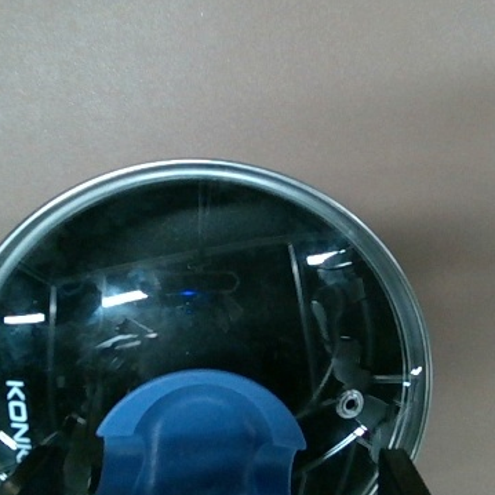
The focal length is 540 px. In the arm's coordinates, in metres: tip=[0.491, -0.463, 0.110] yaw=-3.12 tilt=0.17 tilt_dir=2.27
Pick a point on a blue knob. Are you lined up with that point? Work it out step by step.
Blue knob: pixel (200, 469)
Spot straight below the gripper: (223, 458)
Gap right in the image ~ -0.007 m
Gap up in the image ~ 0.006 m, after correcting for the viewing angle (in raw pixels, the point is below the landing spot)
Image right, in the arm's axes = (cos(yaw), sin(yaw)) = (cos(-3.12), sin(-3.12)) = (-1.000, -0.022)
Image up, in the arm's axes = (-sin(yaw), cos(yaw)) = (0.022, -1.000)
Move = gap right * image right + gap up * image up = -0.007 * (-1.000, -0.022) + 0.006 * (0.022, -1.000) = (0.007, -0.006) m
Target = tip + move = (0.491, -0.463) + (0.007, -0.006) = (0.498, -0.469) m
Distance to move = sqrt(0.007**2 + (-0.006)**2) = 0.009 m
Lined up (within 0.02 m)? 0.009 < 0.02, so yes
